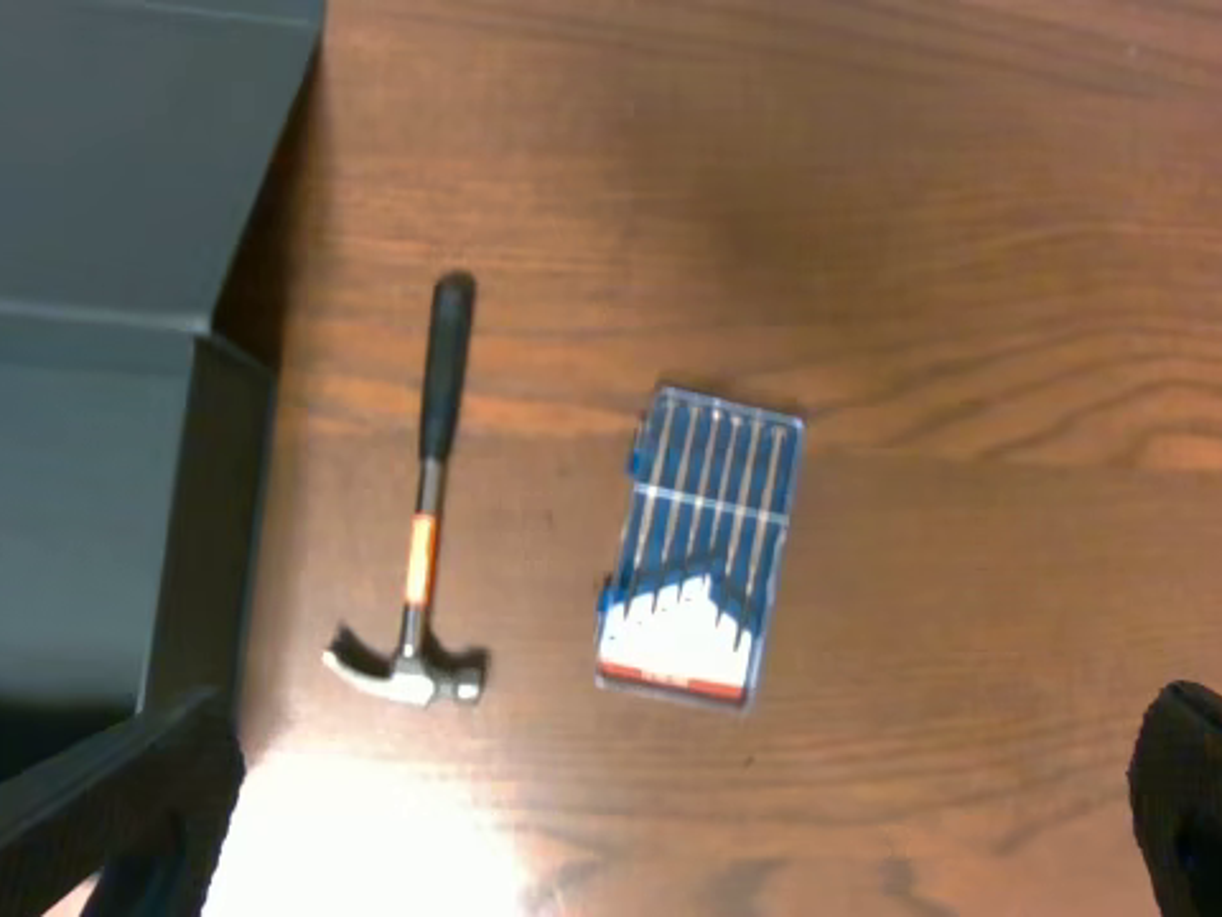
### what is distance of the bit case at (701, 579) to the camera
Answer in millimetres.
~372mm

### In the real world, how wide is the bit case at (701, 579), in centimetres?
~7cm

